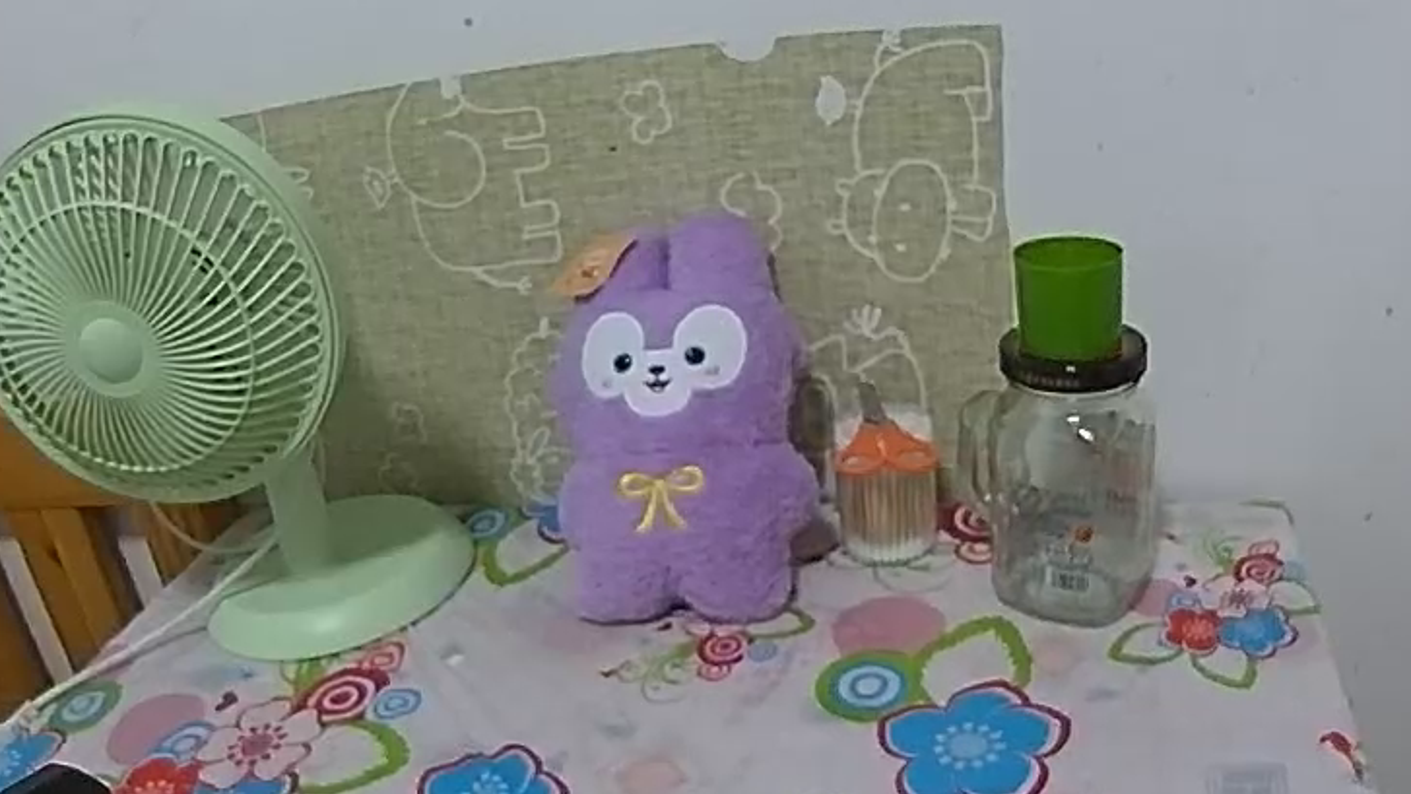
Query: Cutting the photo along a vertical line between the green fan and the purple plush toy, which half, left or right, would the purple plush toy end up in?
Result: right
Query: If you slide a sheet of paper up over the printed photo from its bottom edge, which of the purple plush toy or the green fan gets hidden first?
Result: the purple plush toy
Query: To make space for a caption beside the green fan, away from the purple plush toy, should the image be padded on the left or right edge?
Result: left
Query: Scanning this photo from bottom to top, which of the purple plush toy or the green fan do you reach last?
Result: the green fan
